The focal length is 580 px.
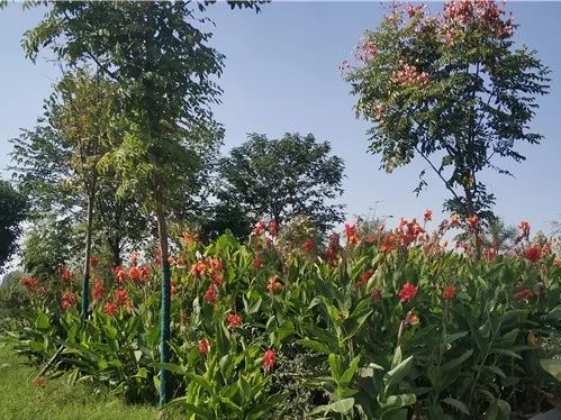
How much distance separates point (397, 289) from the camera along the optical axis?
3.93 m

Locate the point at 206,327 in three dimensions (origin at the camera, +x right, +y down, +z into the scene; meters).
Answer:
(-0.56, 0.89, 4.33)

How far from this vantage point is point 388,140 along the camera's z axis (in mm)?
12788

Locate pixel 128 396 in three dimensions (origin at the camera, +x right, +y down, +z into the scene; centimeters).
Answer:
(-127, 156, 477)

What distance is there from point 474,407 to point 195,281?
247cm

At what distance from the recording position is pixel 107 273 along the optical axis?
413 inches

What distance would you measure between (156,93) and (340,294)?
82.5 inches

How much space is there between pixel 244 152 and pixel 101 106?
1502 cm

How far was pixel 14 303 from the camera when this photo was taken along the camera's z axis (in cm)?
1525

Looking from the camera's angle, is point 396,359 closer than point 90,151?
Yes

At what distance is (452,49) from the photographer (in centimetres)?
1189

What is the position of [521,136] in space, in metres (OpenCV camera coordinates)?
(4.89, -1.50, 11.93)

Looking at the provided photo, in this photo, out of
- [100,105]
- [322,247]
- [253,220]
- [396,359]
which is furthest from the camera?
[253,220]

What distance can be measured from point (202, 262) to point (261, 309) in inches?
26.7

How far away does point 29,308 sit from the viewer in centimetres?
745

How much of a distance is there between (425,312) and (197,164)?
7.42 feet

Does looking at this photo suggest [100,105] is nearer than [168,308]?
No

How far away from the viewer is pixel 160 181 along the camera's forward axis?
4.70 meters

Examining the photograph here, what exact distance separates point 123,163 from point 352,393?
2545 millimetres

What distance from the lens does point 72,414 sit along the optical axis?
4052mm

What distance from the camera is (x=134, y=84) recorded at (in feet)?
14.1

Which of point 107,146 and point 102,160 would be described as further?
point 107,146

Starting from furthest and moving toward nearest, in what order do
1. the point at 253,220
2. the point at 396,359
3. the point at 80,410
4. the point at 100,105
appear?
the point at 253,220, the point at 100,105, the point at 80,410, the point at 396,359
